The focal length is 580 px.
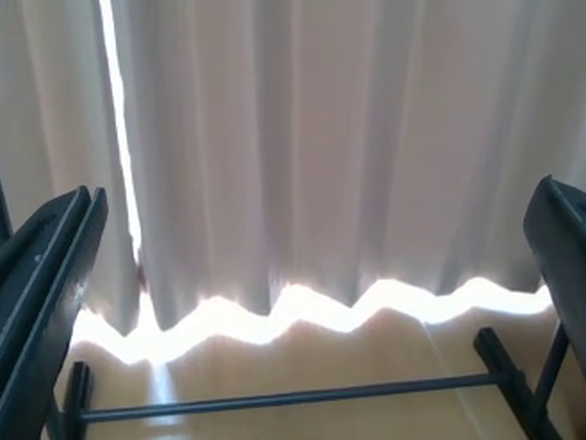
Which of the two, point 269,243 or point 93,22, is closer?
point 93,22

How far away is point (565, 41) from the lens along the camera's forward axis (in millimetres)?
910

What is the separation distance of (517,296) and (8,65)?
976mm

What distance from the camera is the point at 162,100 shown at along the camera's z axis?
85.8 cm

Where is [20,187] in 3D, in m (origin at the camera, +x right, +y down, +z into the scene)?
(-0.430, -0.051, 0.899)

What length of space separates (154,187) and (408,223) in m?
0.448

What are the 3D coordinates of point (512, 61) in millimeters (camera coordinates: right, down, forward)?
(331, -242, 905)

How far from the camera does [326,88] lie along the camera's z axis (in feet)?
2.890

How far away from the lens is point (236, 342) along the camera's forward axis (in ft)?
3.484

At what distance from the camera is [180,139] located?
0.900 metres

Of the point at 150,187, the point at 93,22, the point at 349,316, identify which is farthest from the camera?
the point at 349,316

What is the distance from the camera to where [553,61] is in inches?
36.44

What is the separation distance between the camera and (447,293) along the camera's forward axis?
1.126m

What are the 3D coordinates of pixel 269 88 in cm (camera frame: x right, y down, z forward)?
(-3.7, -19.5, 86.4)

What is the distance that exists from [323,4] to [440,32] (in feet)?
0.611

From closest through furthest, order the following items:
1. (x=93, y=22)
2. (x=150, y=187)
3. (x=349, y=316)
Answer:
(x=93, y=22) < (x=150, y=187) < (x=349, y=316)

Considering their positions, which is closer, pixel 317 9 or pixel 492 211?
pixel 317 9

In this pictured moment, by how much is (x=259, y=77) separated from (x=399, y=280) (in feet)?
1.613

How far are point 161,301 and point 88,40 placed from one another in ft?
1.527

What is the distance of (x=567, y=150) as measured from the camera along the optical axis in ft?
3.316

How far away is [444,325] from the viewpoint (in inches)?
43.61

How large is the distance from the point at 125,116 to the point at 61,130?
104 mm
